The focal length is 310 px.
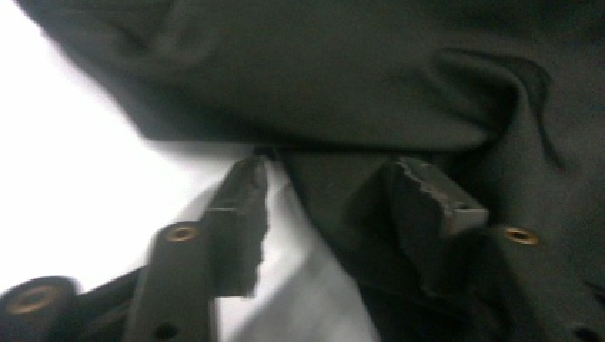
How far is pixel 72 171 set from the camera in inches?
4.35

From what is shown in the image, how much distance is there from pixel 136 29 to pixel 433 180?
0.380 ft

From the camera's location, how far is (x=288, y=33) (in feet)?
0.377

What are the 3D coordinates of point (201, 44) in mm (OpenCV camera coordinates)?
(-36, -45, 109)

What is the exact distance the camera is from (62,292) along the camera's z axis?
5.3 centimetres

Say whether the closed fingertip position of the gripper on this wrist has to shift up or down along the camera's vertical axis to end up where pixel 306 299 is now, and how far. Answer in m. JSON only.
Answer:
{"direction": "down", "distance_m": 0.041}

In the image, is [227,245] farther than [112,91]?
No

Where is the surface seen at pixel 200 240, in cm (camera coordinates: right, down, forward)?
(-2.1, 1.4, 6.4)

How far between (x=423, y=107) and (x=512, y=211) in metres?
0.046

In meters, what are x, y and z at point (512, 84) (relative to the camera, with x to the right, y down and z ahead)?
(0.077, -0.032, 0.113)

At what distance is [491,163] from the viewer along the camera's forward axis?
0.107m

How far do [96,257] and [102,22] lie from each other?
0.274ft

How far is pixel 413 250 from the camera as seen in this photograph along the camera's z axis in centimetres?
8.6

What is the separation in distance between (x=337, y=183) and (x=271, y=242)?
3.0 cm

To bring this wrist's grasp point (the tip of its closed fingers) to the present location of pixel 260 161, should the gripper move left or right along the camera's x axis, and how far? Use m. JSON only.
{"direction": "left", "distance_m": 0.023}

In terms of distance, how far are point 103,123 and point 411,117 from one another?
0.355 feet

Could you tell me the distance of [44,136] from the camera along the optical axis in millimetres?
114

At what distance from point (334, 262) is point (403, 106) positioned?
0.061 meters

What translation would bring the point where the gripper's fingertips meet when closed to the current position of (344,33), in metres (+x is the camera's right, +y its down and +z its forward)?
(0.006, -0.054, 0.006)

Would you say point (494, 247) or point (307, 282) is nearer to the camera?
point (494, 247)

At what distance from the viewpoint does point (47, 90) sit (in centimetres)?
12.1

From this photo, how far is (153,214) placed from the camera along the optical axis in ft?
0.357

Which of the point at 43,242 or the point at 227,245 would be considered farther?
the point at 43,242

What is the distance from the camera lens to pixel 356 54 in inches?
4.53

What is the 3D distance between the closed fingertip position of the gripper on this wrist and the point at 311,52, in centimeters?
4.6
